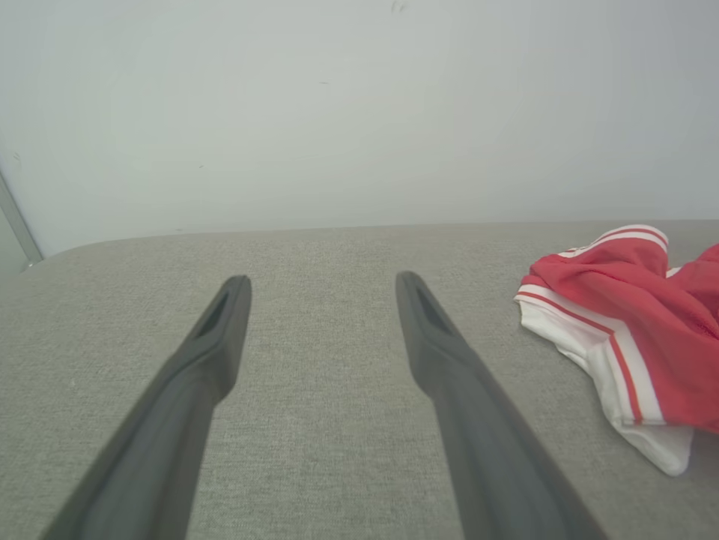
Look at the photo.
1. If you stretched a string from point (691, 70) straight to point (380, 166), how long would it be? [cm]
Approx. 49.9 centimetres
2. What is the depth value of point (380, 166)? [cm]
Approx. 60.0 centimetres
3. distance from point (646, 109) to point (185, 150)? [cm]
Approx. 73.8 centimetres
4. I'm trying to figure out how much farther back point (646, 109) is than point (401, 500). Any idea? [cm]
Approx. 38.7 centimetres
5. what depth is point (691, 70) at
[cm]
Approx. 54.7 centimetres
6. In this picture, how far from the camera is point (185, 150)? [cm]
Approx. 57.1 centimetres
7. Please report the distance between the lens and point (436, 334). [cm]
Approx. 8.1 centimetres
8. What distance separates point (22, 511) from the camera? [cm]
Approx. 17.6 centimetres
